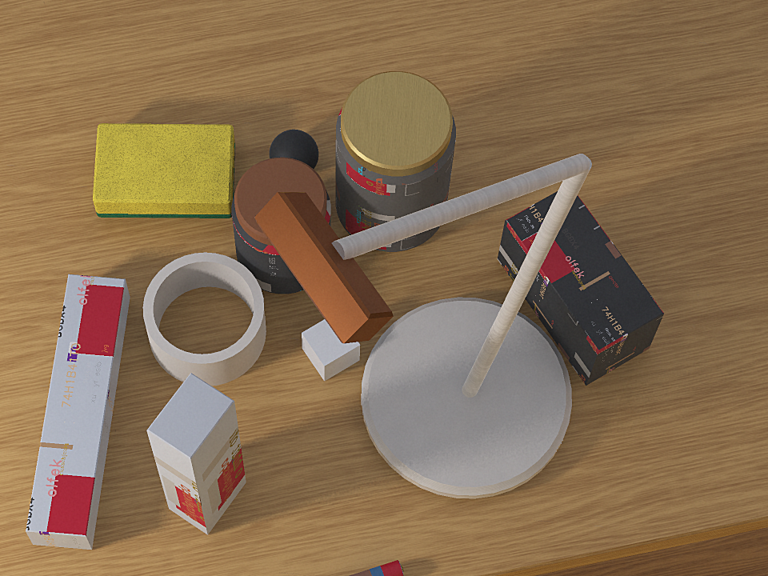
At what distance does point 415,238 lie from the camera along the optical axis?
4.682ft

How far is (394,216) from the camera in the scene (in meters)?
1.383

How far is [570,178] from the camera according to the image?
110.3 centimetres

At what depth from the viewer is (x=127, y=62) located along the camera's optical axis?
1.511 meters

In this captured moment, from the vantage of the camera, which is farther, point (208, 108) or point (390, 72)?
point (208, 108)

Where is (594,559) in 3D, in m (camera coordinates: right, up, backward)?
(0.159, -0.204, -1.368)

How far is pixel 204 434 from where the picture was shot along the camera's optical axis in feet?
3.916

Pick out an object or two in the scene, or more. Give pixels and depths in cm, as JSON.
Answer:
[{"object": "jar", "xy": [393, 153], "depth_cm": 132.2}]

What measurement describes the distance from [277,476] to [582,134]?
0.383 meters

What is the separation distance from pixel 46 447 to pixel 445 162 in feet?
1.182

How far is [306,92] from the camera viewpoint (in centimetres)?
150.4

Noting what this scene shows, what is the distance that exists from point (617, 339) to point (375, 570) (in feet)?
0.807

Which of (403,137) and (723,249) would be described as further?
(723,249)

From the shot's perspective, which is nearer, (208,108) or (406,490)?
(406,490)

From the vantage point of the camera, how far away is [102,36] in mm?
1521

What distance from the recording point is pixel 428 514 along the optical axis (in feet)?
4.468

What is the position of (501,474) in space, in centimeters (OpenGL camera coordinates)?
(8.7, -13.9, -135.7)

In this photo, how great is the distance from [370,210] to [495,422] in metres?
0.186
